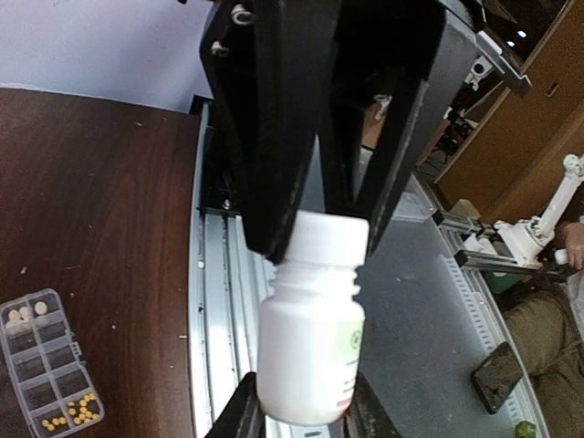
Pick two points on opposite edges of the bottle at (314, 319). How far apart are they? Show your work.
Real size ≈ 2.7 cm
Edge pixels: (259, 313), (362, 325)
Apparent size = √((362 − 259)² + (325 − 313)²) = 104 px
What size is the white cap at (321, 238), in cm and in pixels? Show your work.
Real size ≈ 1.9 cm
Edge pixels: (291, 235), (366, 244)
Apparent size = √((366 − 291)² + (244 − 235)²) = 76 px
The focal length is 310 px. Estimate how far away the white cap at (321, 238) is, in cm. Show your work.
Distance = focal length × real size ÷ apparent size = 310 × 1.9 ÷ 76 = 7.8 cm
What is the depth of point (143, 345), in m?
0.24
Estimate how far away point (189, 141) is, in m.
0.47
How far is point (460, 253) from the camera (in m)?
0.57
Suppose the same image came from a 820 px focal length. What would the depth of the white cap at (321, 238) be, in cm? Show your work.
Distance = focal length × real size ÷ apparent size = 820 × 1.9 ÷ 76 = 20.5 cm
